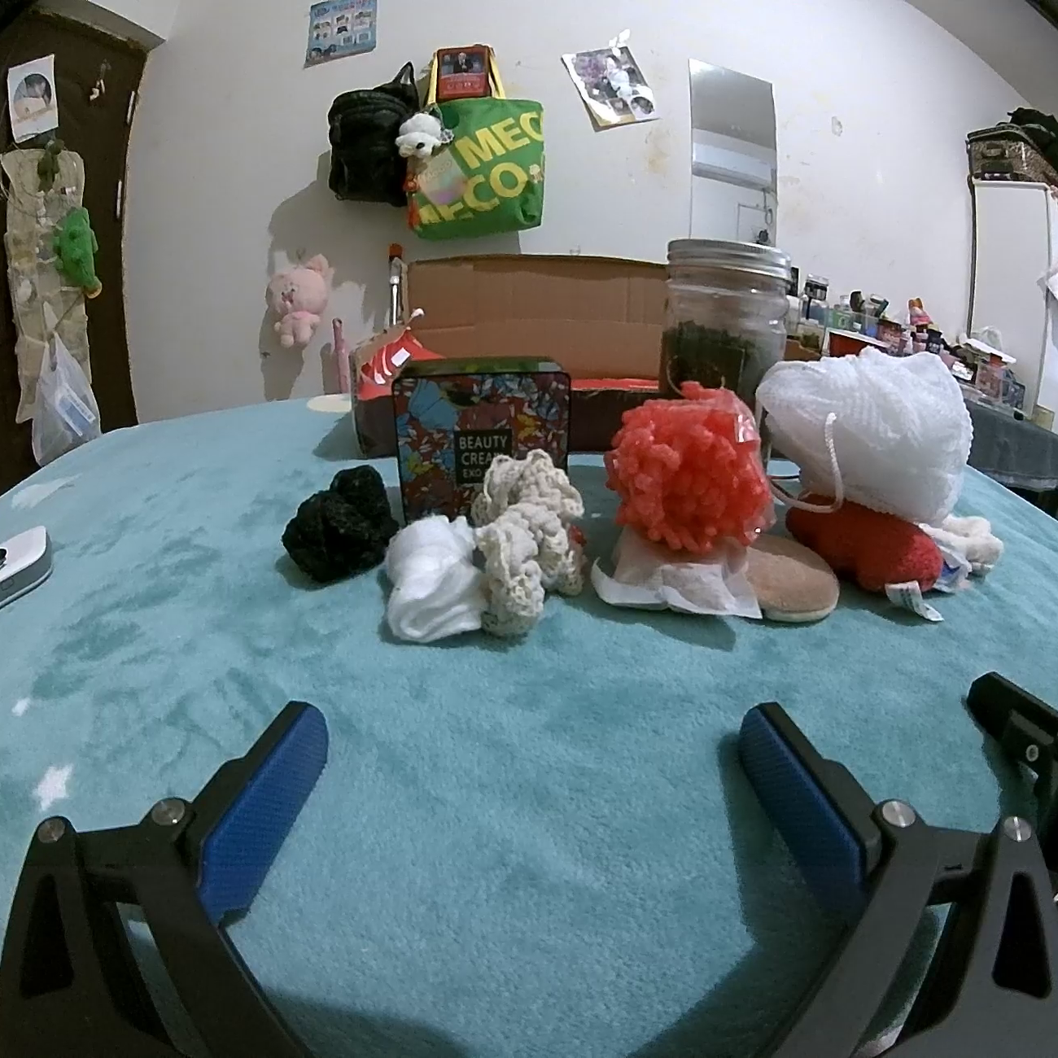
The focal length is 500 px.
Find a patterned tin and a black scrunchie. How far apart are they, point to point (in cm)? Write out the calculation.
Patterned tin: pixel (483, 430), depth ~ 18.5 cm
Black scrunchie: pixel (339, 530), depth ~ 15.3 cm
Difference across the image ~ 5.9 cm
Depth difference = 18.5 - 15.3 = 3.2 cm
Straight-line distance = sqrt(difference across the image**2 + depth difference**2) = sqrt(5.9**2 + 3.2**2) = 6.7 cm
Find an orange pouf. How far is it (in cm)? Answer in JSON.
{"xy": [685, 481], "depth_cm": 13.7}
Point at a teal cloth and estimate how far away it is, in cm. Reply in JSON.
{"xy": [498, 814], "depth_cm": 9.2}
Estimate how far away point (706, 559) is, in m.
0.153
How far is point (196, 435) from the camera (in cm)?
36.9
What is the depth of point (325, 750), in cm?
10.2
